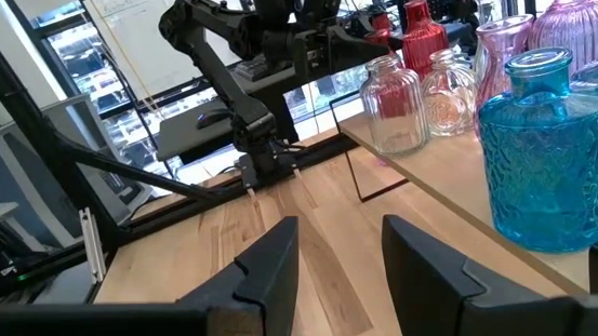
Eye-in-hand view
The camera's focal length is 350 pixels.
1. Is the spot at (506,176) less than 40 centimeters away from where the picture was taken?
yes
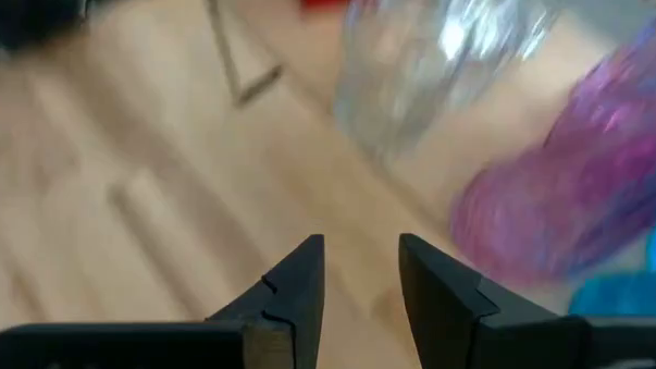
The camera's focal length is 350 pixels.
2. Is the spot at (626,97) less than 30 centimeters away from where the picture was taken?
yes
